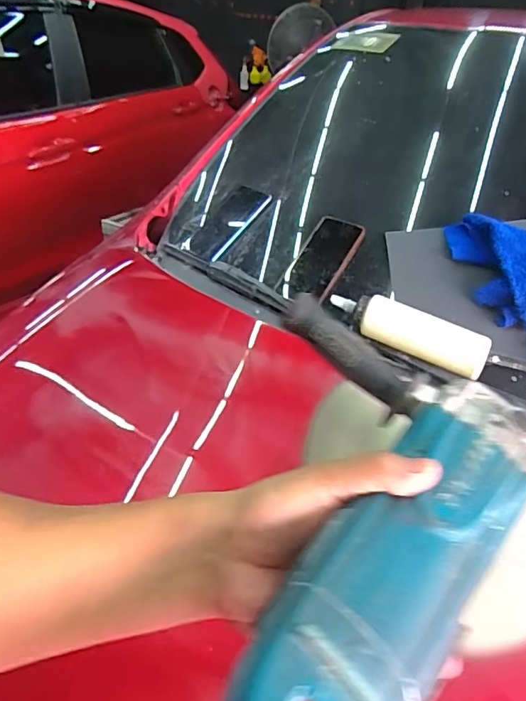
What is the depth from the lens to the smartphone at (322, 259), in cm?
74.1
